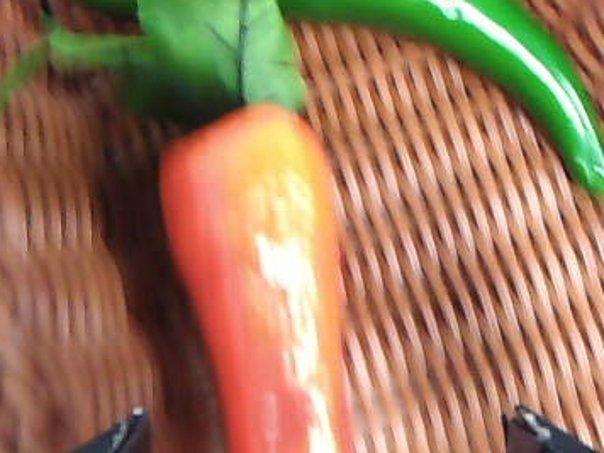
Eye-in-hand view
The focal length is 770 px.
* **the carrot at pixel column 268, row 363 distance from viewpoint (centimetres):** 17
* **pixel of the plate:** Plate not found.
